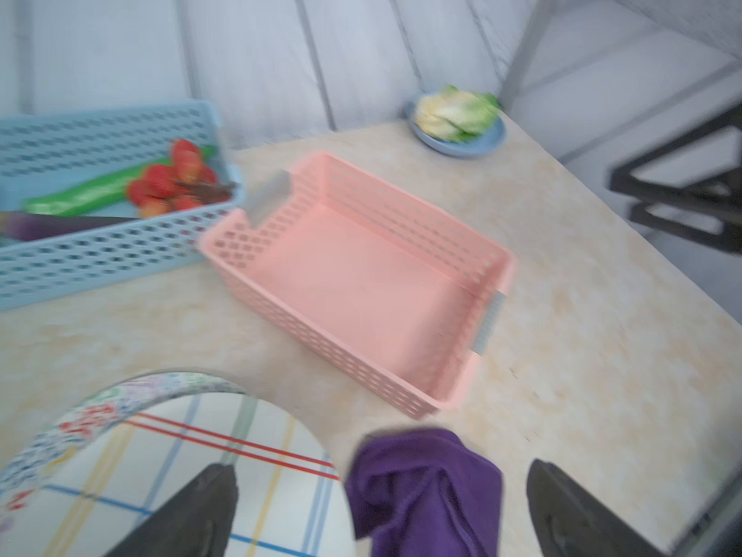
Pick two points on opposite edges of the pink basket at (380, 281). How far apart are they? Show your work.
Real size ≈ 28.6 cm
Edge pixels: (253, 198), (483, 349)
Size in pixels = √((483 − 253)² + (349 − 198)²) = 275 px
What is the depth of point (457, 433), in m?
0.325
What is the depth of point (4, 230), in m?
0.324
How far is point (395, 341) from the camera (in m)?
0.364
